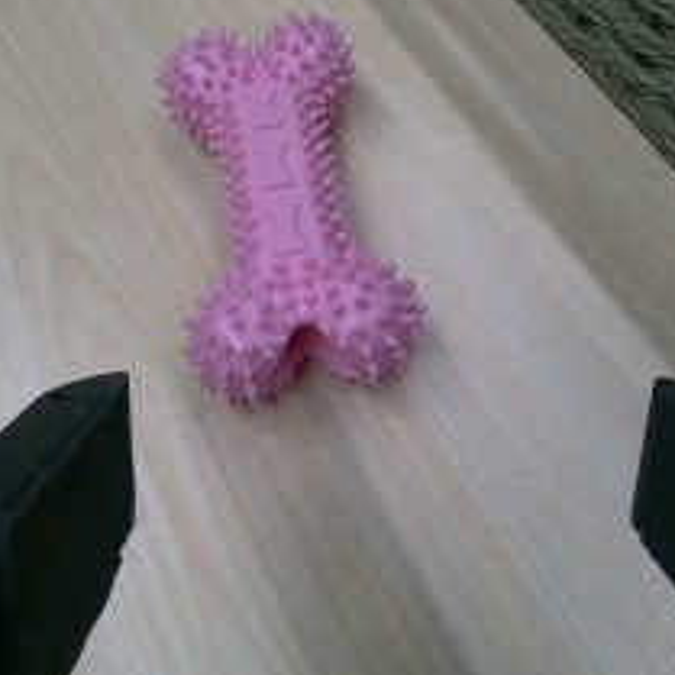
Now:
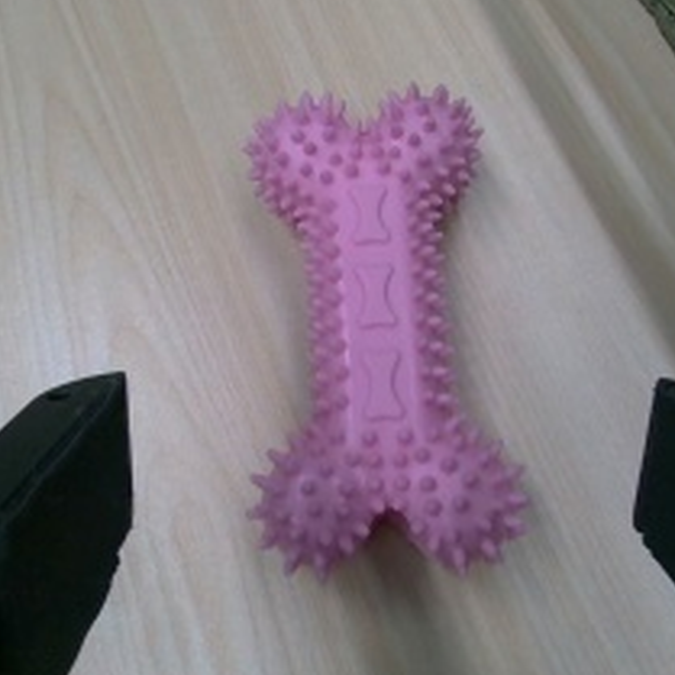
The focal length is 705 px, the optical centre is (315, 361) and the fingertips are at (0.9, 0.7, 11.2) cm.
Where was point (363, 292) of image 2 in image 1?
[263, 163]
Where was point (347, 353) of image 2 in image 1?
[254, 210]
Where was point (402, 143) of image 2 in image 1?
[286, 54]
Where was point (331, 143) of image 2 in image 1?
[226, 60]
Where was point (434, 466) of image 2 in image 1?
[336, 280]
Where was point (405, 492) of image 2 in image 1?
[314, 305]
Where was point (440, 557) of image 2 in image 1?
[351, 355]
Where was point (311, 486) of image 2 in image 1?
[232, 308]
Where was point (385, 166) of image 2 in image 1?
[274, 72]
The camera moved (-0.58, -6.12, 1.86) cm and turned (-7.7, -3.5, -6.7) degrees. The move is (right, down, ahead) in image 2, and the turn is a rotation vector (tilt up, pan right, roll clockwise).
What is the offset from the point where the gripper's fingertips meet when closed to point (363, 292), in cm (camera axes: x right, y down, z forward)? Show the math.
Same point in image 1: (263, 163)
Lens distortion: small
Corrected for the turn = (263, 163) rotated by (7.7, 3.5, 6.7) degrees = (335, 54)
Shift in y = 54 - 292 = -238 px
Pixels from centre = 54 - 361 = -307 px
Depth = (focal length * move down - pixels from centre * move ahead) / shift = (705 * (-6.12) - (-307) * 1.86) / (-238) = (-4314.6 - (-571.02)) / (-238) = -3743.58 / (-238) = 15.7 cm
Right of the camera = (x - centre x) * depth / focal length = (363 - 315) * 15.7 / 705 = 1.1 cm
Down from the camera = (y - centre y) * depth / focal length = (292 - 361) * 15.7 / 705 = -1.5 cm
From the fingertips = (right, down, depth) - fingertips = (1.1, -1.5, 15.7) - (0.9, 0.7, 11.2) = (0.2, -2.2, 4.5) cm
Between the fingers? no
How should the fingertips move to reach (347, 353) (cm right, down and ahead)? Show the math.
Same point in image 1: (254, 210)
Lens distortion: small
Corrected for the turn = (254, 210) rotated by (7.7, 3.5, 6.7) degrees = (320, 104)
Shift in y = 104 - 353 = -249 px
Pixels from centre = 104 - 361 = -257 px
Depth = (focal length * move down - pixels from centre * move ahead) / shift = (705 * (-6.12) - (-257) * 1.86) / (-249) = (-4314.6 - (-478.02)) / (-249) = -3836.58 / (-249) = 15.4 cm
Right of the camera = (x - centre x) * depth / focal length = (347 - 315) * 15.4 / 705 = 0.7 cm
Down from the camera = (y - centre y) * depth / focal length = (353 - 361) * 15.4 / 705 = -0.2 cm
From the fingertips = (right, down, depth) - fingertips = (0.7, -0.2, 15.4) - (0.9, 0.7, 11.2) = (-0.2, -0.9, 4.2) cm
Between the fingers? no
